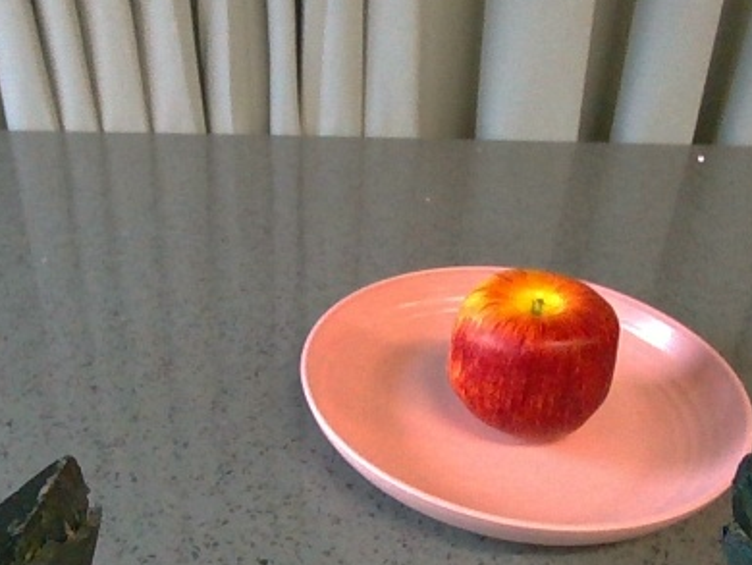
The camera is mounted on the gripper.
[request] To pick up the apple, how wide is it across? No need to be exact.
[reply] ~3 in
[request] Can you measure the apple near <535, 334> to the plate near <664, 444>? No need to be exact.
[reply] ~3 in
